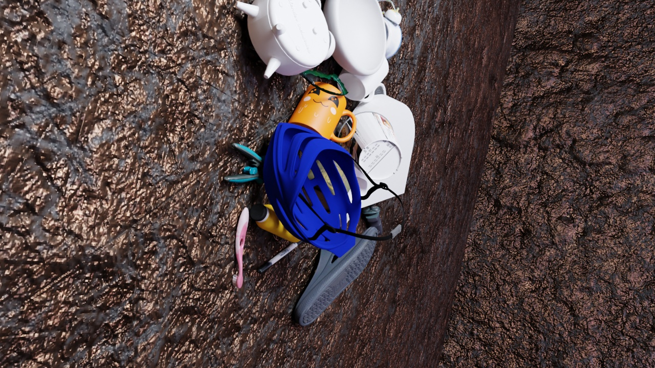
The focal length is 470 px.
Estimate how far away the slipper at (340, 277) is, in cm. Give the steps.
Opposite edges: (375, 241), (297, 320)
Real size across the line of sight ≈ 24.5 cm
Apparent size = sqrt((375 - 297)^2 + (320 - 241)^2) = 111 px
Depth = focal length * real size / apparent size = 470 * 24.5 / 111 = 103.7 cm
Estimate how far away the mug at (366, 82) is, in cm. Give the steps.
Opposite edges: (339, 78), (388, 65)
Real size across the line of sight ≈ 10.6 cm
Apparent size = sqrt((388 - 339)^2 + (78 - 65)^2) = 51 px
Depth = focal length * real size / apparent size = 470 * 10.6 / 51 = 97.7 cm
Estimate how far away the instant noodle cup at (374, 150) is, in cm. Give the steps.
Opposite edges: (369, 111), (383, 179)
Real size across the line of sight ≈ 14.1 cm
Apparent size = sqrt((383 - 369)^2 + (179 - 111)^2) = 69 px
Depth = focal length * real size / apparent size = 470 * 14.1 / 69 = 96.0 cm
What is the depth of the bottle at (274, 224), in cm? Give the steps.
Opposite edges: (260, 204), (292, 242)
Real size across the line of sight ≈ 8.7 cm
Apparent size = sqrt((292 - 260)^2 + (242 - 204)^2) = 50 px
Depth = focal length * real size / apparent size = 470 * 8.7 / 50 = 81.8 cm
